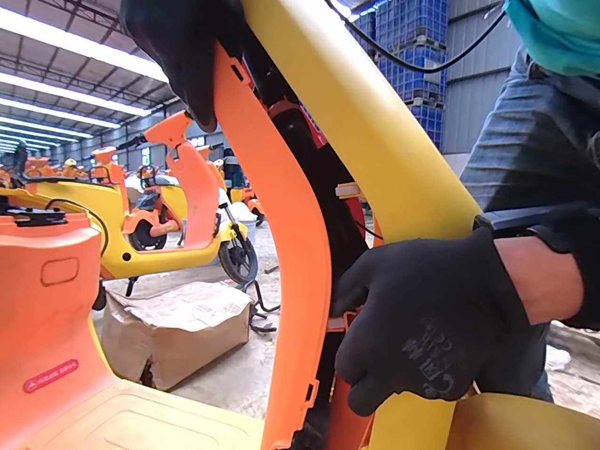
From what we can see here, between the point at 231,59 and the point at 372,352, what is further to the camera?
the point at 231,59

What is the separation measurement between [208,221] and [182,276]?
487mm

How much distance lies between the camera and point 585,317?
0.172 m

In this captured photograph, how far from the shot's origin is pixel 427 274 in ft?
0.642

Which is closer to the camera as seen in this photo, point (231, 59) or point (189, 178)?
point (231, 59)

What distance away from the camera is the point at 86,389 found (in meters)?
0.556

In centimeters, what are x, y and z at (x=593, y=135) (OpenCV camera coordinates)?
(26.8, -8.2, 29.8)

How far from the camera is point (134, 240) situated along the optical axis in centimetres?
205.3

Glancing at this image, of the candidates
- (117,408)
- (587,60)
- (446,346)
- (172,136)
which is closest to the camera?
(446,346)

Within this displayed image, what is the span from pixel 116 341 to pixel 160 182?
4.641 feet

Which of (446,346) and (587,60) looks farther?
(587,60)

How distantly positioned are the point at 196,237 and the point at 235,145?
1.424 metres

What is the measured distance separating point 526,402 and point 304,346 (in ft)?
0.782

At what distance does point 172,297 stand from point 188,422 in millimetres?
675

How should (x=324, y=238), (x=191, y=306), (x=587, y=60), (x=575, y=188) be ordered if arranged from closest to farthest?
(x=324, y=238) → (x=587, y=60) → (x=575, y=188) → (x=191, y=306)

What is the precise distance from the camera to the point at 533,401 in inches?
12.37

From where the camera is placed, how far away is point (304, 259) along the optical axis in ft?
0.833

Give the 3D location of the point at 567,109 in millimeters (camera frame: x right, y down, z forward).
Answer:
(262, -113, 319)

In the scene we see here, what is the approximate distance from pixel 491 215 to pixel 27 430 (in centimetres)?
64.9

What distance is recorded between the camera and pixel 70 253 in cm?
51.7

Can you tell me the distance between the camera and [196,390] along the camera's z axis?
3.121 feet

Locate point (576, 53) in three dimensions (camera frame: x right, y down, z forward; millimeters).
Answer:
(246, -153, 290)

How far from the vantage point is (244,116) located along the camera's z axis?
0.266 metres
